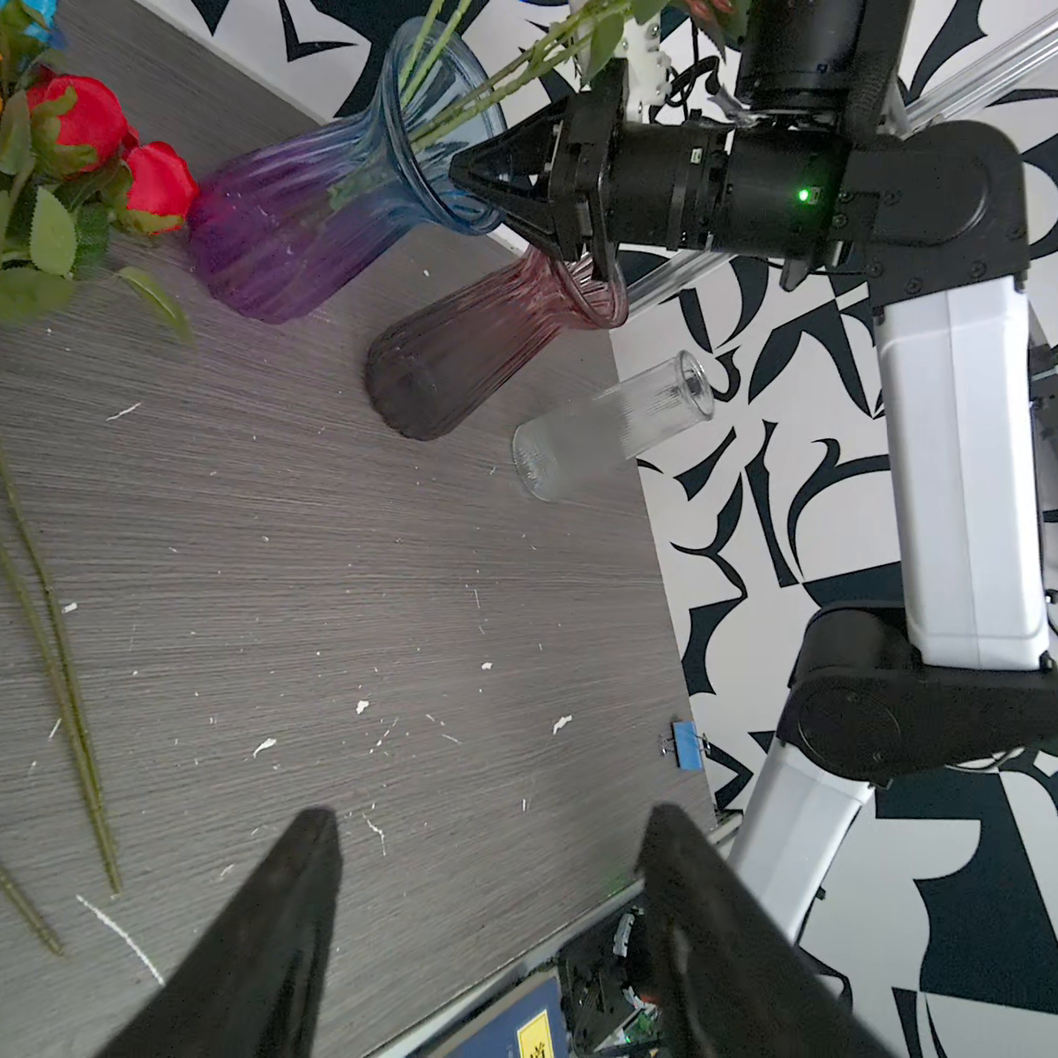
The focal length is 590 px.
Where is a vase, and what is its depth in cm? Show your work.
Location: (455, 350)
Endpoints: (463, 289), (515, 372)
Span in pixels = sqrt((515 - 463)^2 + (372 - 289)^2) = 98 px
Real span ≈ 7.3 cm
Depth = focal length * real span / span in pixels = 590 * 7.3 / 98 = 43.9 cm
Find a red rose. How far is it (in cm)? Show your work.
Location: (85, 134)
Endpoints: (33, 142), (117, 100)
Span in pixels = sqrt((117 - 33)^2 + (142 - 100)^2) = 94 px
Real span ≈ 5.3 cm
Depth = focal length * real span / span in pixels = 590 * 5.3 / 94 = 33.3 cm
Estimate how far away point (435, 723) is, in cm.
47.2
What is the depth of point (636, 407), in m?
0.576
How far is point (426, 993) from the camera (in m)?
0.401
